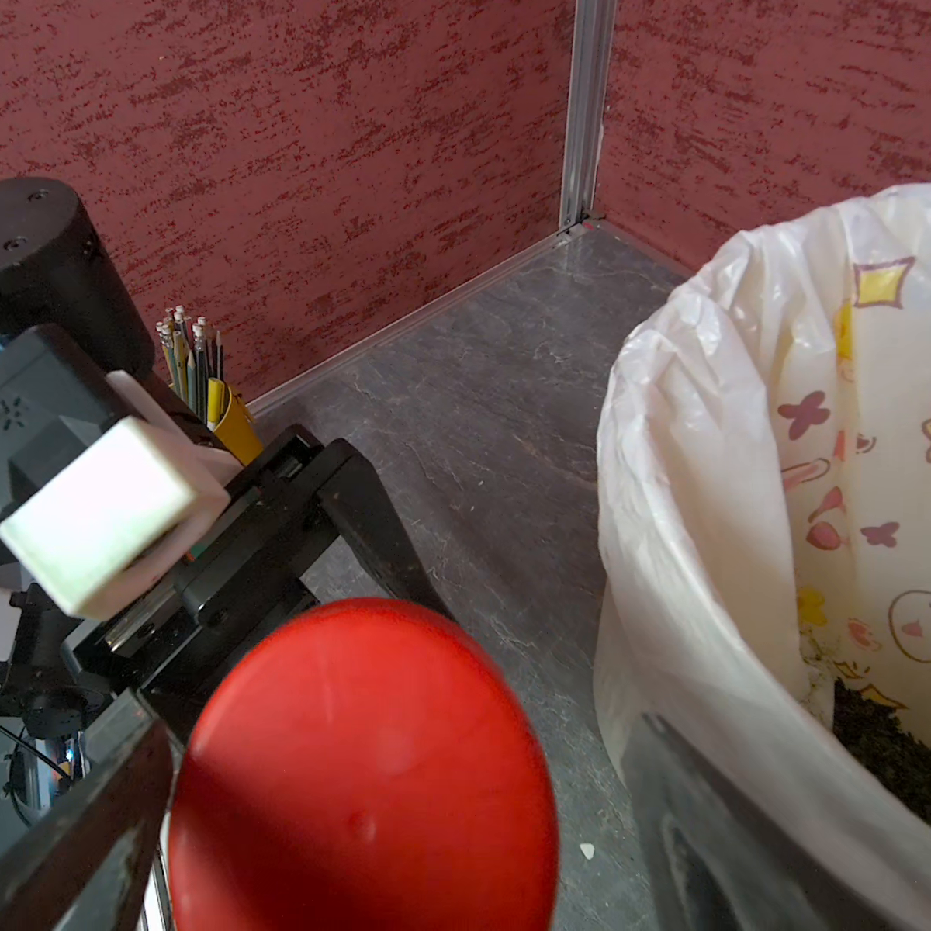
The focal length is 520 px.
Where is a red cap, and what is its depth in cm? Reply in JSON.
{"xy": [363, 793], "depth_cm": 8.0}
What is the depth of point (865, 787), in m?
0.120
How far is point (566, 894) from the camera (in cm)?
34.5
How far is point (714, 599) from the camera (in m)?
0.147
